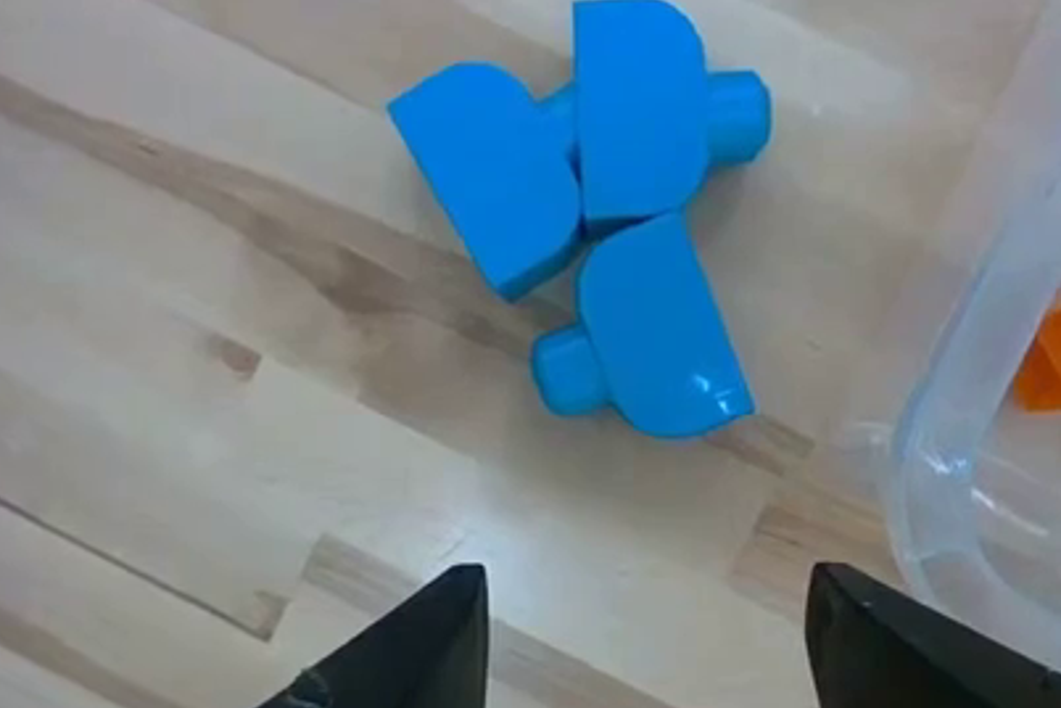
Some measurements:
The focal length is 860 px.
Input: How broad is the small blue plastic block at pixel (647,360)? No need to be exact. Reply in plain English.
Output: The small blue plastic block at pixel (647,360) is roughly 6 cm across.
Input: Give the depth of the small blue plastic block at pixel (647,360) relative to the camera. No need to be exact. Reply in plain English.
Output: The range from the camera to the small blue plastic block at pixel (647,360) is 25 cm.
